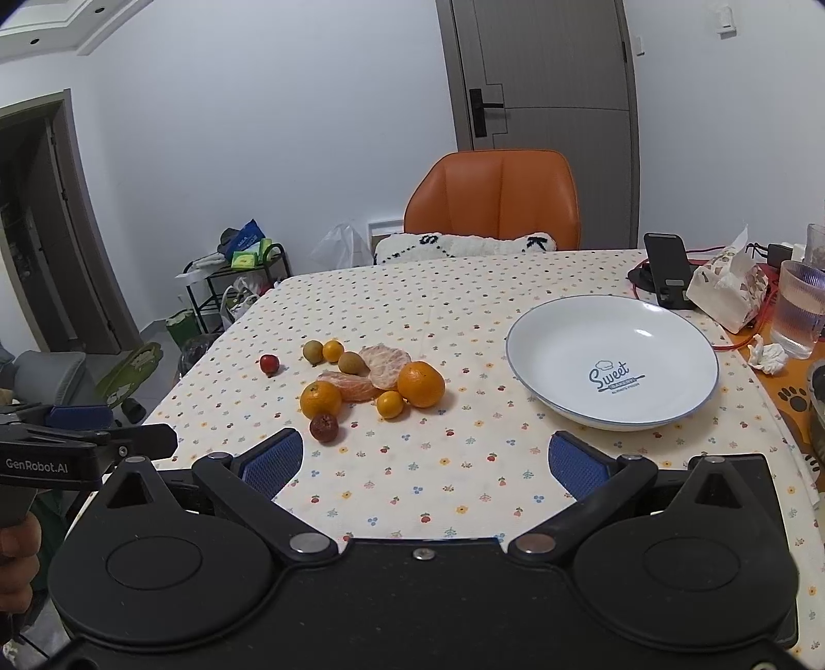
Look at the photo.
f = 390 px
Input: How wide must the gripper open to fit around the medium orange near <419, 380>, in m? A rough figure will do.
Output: About 0.04 m.
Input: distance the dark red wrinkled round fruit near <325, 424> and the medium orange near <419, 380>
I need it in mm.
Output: I get 90 mm.
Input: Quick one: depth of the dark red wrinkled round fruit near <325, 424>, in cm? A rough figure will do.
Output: Roughly 32 cm.
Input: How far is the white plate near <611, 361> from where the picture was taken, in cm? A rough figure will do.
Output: The white plate near <611, 361> sits about 35 cm away.
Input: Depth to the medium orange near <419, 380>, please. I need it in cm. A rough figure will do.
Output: Roughly 33 cm.
